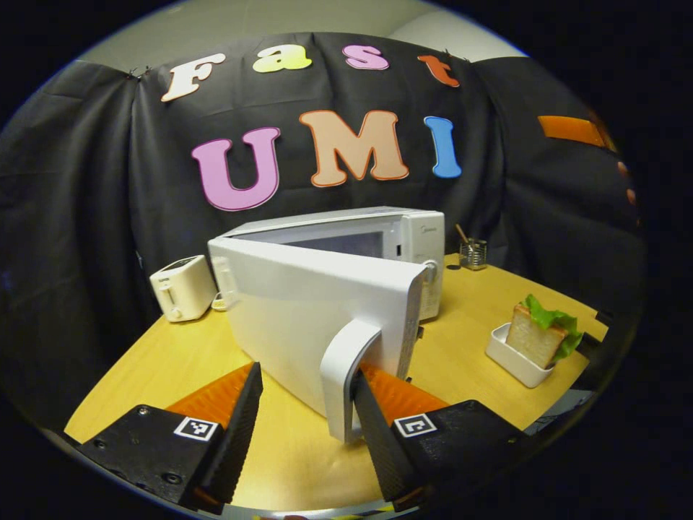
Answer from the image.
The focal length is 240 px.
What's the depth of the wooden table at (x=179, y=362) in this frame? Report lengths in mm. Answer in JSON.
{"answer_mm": 317}
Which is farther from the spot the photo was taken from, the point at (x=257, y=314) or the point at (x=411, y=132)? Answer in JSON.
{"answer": "point at (x=411, y=132)"}
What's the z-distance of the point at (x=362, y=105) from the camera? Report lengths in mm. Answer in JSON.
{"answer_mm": 647}
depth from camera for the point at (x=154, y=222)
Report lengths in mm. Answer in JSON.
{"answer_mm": 588}
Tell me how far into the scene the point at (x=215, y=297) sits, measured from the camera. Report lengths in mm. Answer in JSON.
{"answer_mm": 628}
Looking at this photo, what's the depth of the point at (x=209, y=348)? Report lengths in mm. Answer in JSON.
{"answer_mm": 377}
